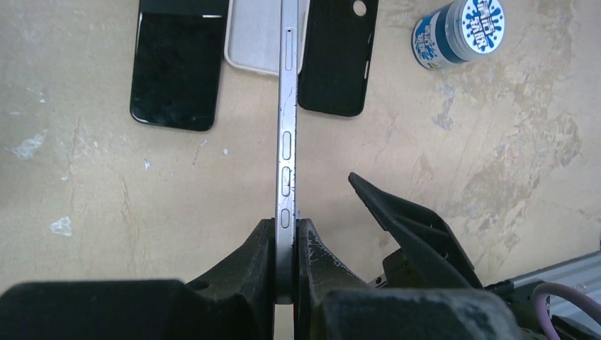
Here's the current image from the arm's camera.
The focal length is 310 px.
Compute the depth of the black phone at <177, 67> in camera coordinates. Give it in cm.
26.6 cm
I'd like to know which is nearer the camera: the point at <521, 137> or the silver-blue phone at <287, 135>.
the silver-blue phone at <287, 135>
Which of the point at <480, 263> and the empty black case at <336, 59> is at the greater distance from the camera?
the point at <480, 263>
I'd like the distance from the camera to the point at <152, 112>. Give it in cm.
26.4 cm
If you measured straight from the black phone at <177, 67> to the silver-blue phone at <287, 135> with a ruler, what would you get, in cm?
19.7 cm
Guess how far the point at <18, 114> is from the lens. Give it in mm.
238 mm
